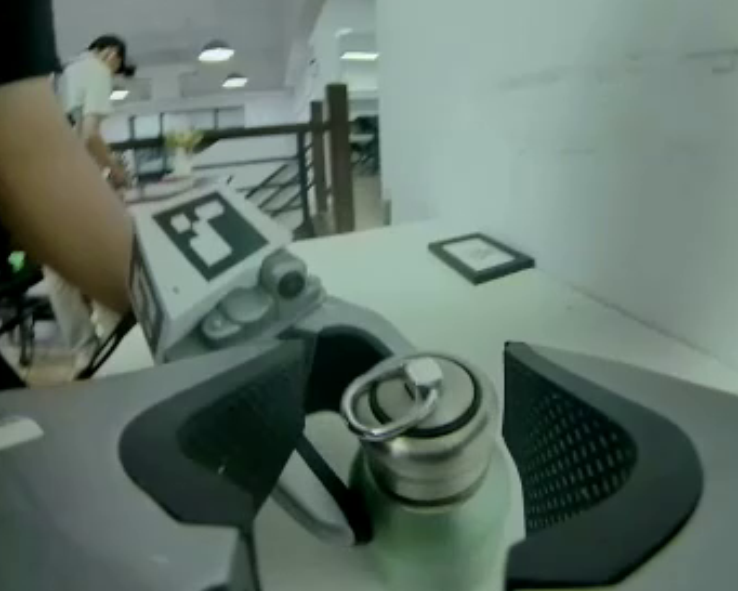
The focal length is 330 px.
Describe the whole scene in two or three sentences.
A gripper with dark, textured fingers is positioned around a pale green bottle on a white table beside a wall. Another device carrying a black-and-white square marker is on the left next to someone's arm, and a small dark-framed item lies on the table. In the background, a person in a light shirt and dark cap stands near a dark railing in a bright indoor space.
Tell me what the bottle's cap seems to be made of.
It seems to be made of metal, probably stainless steel.
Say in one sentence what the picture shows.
The picture shows a close-up view of a gripper's two jaws on either side of a bottle on a white table, with a person standing in the room behind.
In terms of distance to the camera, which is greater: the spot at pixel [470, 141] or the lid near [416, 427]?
Probably the spot at pixel [470, 141].
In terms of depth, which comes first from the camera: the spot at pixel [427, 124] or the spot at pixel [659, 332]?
The spot at pixel [659, 332] is in front.
